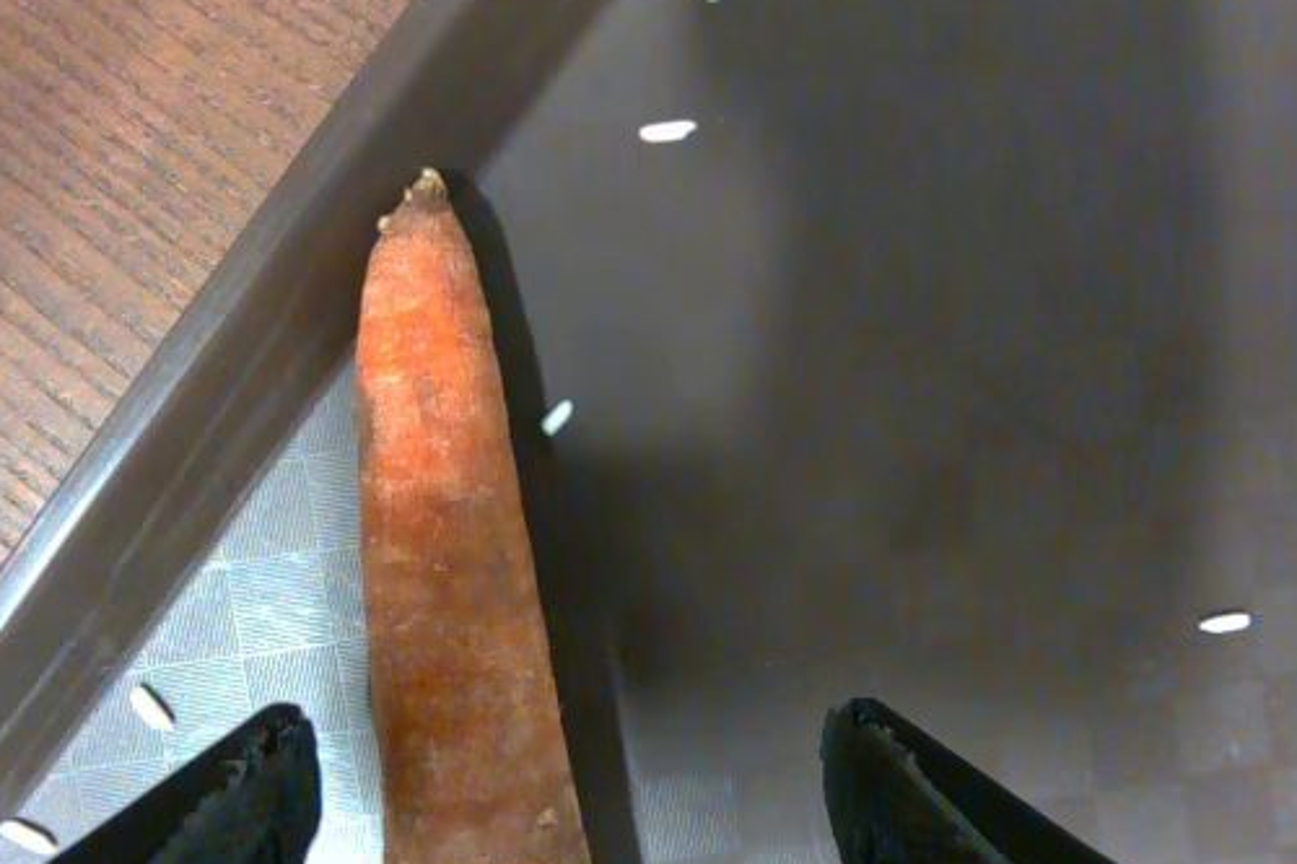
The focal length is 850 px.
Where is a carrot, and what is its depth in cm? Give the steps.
Location: (486, 839)
Edges: (364, 568), (527, 537)
Span in the image = √((527 − 364)² + (568 − 537)²) = 166 px
Physical span ≈ 1.9 cm
Depth = focal length × physical span / span in the image = 850 × 1.9 / 166 = 9.7 cm
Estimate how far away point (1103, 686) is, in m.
0.116
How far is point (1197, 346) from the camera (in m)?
0.113
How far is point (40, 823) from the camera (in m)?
0.113
